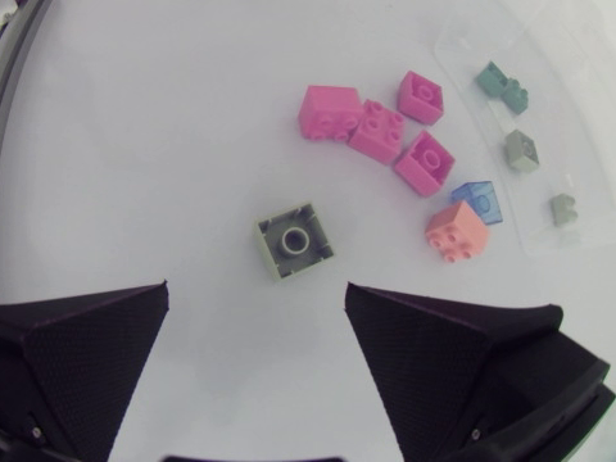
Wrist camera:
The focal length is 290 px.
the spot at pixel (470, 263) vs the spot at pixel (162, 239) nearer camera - the spot at pixel (162, 239)
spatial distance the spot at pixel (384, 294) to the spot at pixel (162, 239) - 12.0 cm
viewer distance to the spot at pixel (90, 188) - 14.0 cm
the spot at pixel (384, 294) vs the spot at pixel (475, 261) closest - the spot at pixel (384, 294)
